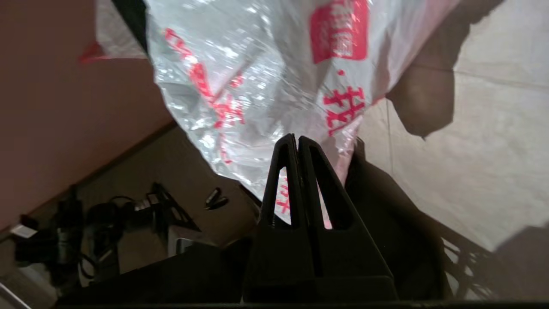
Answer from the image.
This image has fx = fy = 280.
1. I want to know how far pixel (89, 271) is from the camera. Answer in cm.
approximately 68.4 cm
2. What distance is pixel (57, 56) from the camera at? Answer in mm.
approximately 686 mm
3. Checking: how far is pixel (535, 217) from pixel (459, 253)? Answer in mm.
approximately 227 mm
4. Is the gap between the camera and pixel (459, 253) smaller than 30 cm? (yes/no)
no
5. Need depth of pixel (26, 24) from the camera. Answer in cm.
approximately 63.3 cm
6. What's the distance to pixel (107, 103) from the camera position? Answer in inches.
approximately 31.3 in
